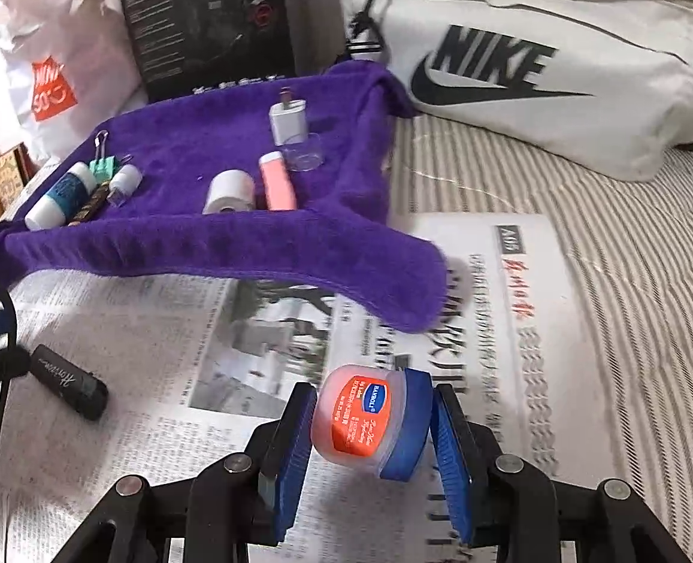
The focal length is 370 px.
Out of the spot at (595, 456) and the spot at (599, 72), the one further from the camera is the spot at (599, 72).
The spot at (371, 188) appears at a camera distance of 17.7 cm.
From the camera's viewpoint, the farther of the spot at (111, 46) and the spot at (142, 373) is the spot at (111, 46).
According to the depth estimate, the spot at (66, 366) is 15.7 cm from the camera.
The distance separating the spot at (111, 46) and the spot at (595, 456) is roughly 57.9 cm.
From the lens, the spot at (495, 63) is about 21.7 cm away.
